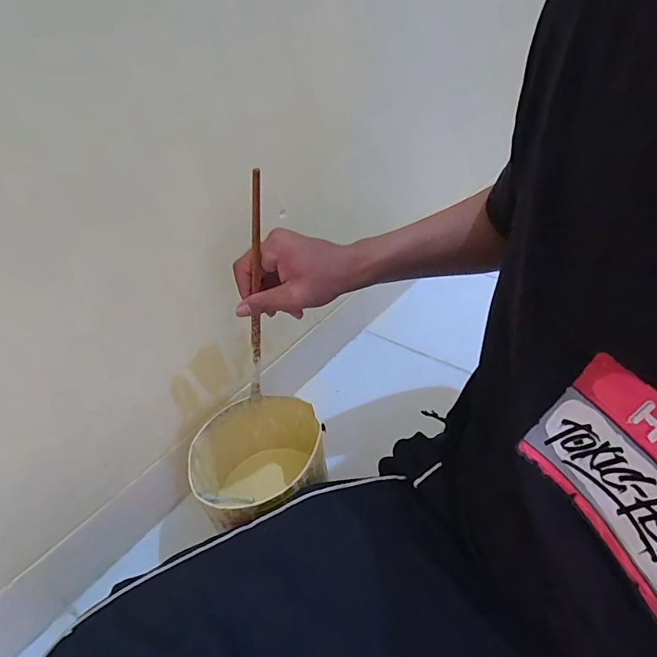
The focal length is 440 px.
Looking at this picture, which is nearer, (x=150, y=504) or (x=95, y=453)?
(x=95, y=453)

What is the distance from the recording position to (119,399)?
510 mm

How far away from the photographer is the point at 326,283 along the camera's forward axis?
419 mm

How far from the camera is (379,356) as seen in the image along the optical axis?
79.7 centimetres

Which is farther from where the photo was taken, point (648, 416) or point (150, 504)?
point (150, 504)

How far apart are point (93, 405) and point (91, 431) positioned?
0.032 m

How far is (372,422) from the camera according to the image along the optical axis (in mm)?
692

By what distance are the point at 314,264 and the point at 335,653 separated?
307 millimetres

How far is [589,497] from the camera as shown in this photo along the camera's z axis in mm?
246

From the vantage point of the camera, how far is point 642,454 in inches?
8.74

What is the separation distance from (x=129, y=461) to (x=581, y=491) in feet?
1.584

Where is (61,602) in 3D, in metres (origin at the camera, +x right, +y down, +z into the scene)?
(-0.311, 0.320, 0.528)

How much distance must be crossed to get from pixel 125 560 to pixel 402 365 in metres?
0.495

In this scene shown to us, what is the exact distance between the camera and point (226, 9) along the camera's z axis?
0.405 meters

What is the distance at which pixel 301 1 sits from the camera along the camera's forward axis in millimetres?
436

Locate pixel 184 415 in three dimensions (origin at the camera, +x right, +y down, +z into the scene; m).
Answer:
(-0.185, 0.111, 0.569)

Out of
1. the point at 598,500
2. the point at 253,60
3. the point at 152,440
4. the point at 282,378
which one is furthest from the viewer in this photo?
the point at 282,378

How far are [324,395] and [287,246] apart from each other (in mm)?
393

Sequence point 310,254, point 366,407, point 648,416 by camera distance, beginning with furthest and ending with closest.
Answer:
point 366,407 > point 310,254 > point 648,416

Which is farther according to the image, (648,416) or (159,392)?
(159,392)

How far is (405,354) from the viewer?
0.791 m

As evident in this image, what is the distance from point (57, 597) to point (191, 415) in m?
0.246

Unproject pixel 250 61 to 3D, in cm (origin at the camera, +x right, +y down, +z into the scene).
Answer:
(-8.9, -30.3, 49.0)
